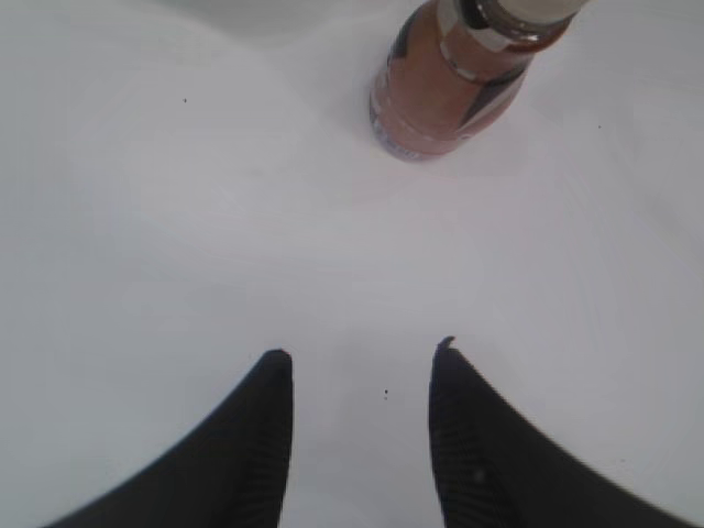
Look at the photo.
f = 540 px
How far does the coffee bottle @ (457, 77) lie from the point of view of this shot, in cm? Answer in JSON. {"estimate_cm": 19.9}
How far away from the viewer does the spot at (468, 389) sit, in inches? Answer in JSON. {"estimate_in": 3.8}
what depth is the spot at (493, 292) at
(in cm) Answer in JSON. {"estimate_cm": 30.7}
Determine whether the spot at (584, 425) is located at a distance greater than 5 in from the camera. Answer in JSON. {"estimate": true}
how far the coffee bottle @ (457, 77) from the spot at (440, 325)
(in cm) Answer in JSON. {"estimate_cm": 14.8}
